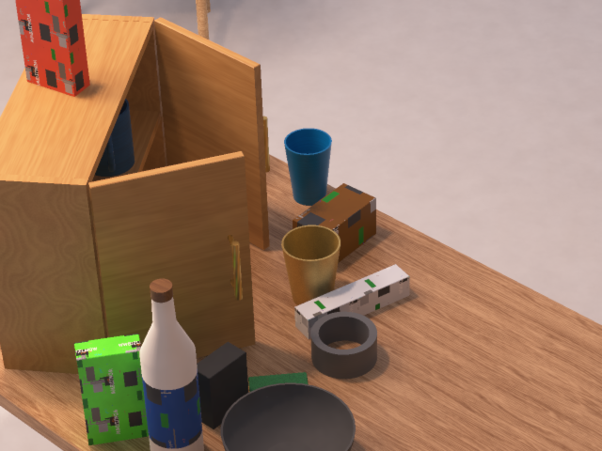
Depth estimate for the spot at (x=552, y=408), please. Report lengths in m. 2.51 meters
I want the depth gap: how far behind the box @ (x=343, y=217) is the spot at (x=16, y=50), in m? 2.03 meters
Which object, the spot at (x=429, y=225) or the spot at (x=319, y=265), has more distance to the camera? the spot at (x=429, y=225)
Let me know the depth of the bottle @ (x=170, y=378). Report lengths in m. 2.33 meters
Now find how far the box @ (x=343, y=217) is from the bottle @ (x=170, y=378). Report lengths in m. 0.55 meters
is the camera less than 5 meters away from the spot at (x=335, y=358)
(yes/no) yes
